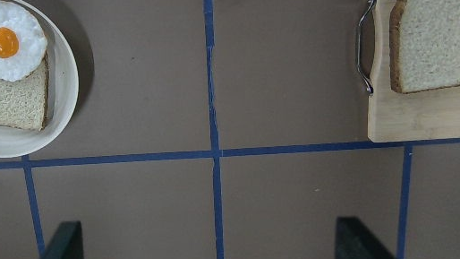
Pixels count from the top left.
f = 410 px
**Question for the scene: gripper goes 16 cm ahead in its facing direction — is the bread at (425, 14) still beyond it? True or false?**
true

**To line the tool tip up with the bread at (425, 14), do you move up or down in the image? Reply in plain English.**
Should be up.

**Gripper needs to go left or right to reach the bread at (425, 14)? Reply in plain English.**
Right for the bread at (425, 14).

